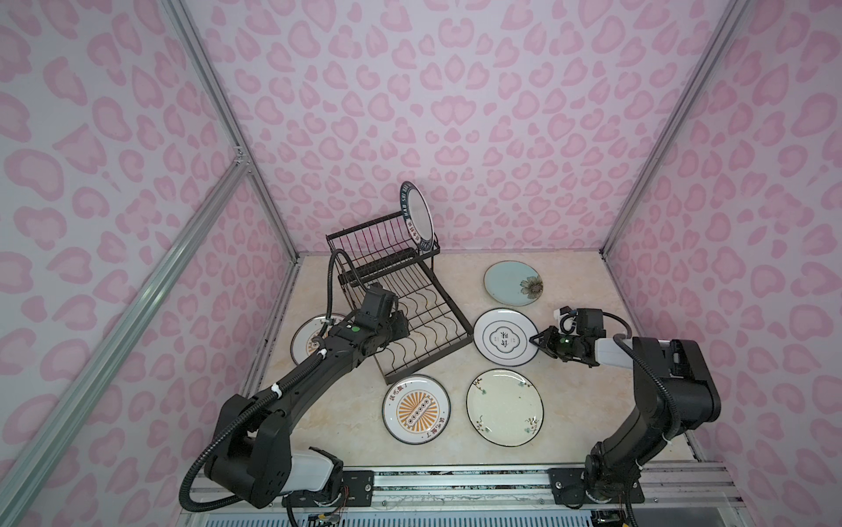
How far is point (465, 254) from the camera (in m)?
1.233
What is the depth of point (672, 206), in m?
0.942
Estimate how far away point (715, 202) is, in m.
0.801
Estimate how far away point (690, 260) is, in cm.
88.5
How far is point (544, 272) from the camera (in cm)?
117.0
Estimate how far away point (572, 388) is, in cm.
89.9
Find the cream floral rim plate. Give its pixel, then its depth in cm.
(504, 407), 86.2 cm
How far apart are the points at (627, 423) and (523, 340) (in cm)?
41.5
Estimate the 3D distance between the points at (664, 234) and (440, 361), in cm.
76.2
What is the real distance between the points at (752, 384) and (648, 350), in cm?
42.4
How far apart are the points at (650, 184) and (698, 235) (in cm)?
23.8
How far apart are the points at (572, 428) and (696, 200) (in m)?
0.670
